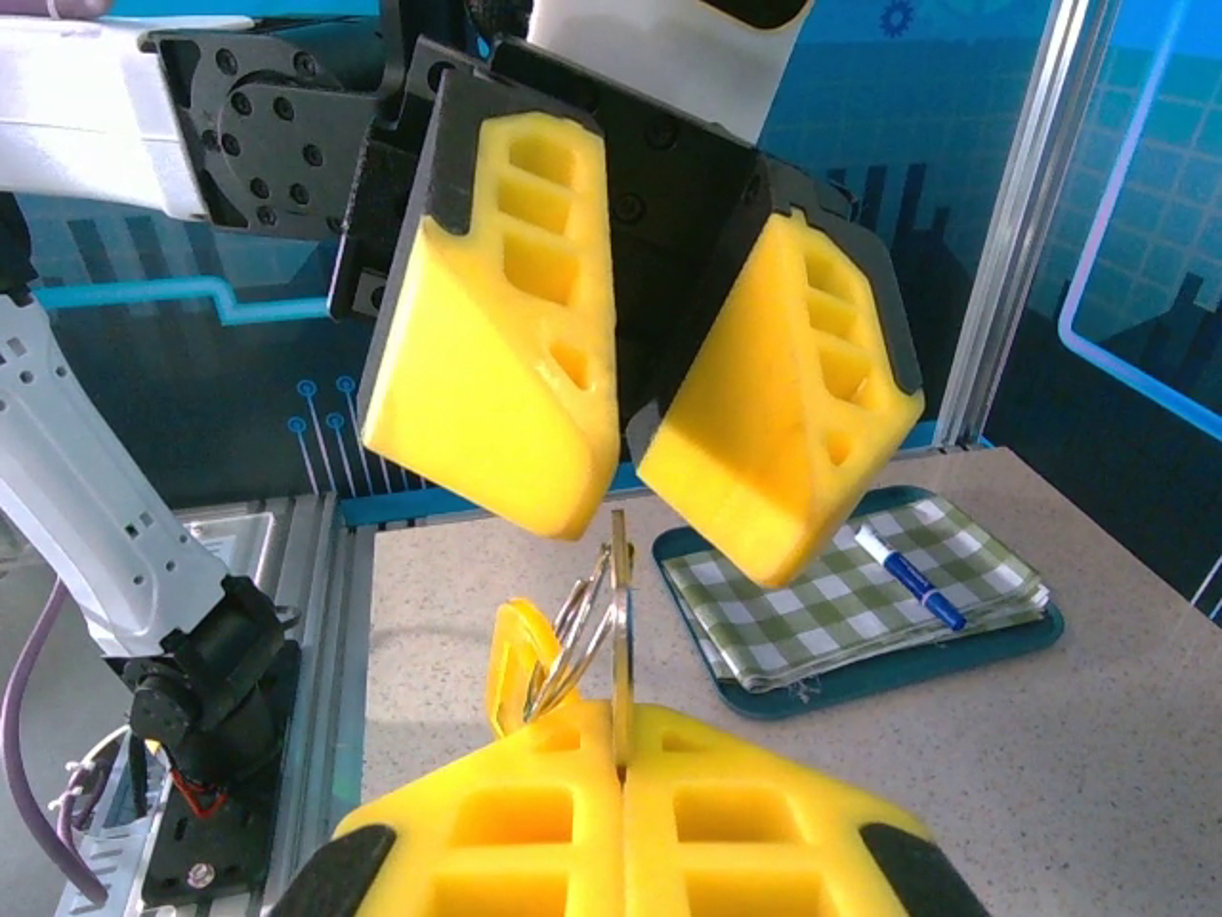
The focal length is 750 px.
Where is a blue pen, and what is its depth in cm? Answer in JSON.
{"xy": [898, 564], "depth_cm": 66.4}
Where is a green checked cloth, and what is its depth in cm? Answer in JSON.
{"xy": [842, 616], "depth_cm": 62.8}
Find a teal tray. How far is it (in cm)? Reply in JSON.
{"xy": [909, 667], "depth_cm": 58.6}
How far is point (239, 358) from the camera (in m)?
0.692
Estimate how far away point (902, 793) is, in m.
0.503
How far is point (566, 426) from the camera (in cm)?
8.5
